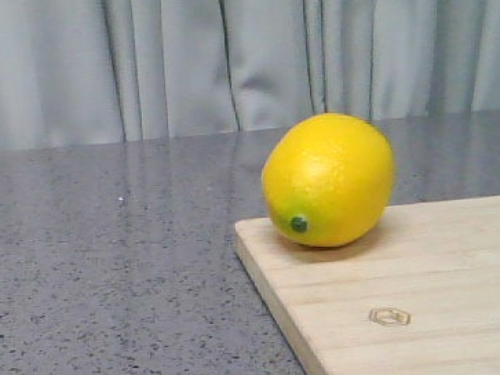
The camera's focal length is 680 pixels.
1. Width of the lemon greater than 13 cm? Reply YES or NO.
NO
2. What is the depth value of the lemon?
33.2 cm
